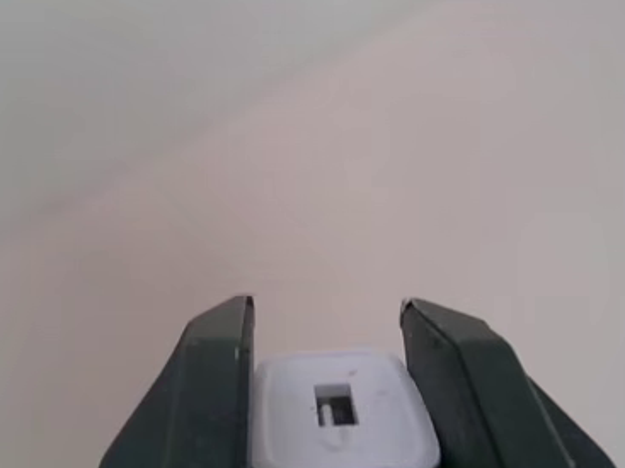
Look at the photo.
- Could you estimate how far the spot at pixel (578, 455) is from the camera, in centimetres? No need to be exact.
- 6 centimetres
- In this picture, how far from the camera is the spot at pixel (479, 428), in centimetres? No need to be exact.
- 7 centimetres
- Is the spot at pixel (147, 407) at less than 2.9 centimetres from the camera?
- no
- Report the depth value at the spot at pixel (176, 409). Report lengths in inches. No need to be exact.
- 3 inches
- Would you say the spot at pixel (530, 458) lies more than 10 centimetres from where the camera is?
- no
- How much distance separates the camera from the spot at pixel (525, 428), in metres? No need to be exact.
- 0.07 metres
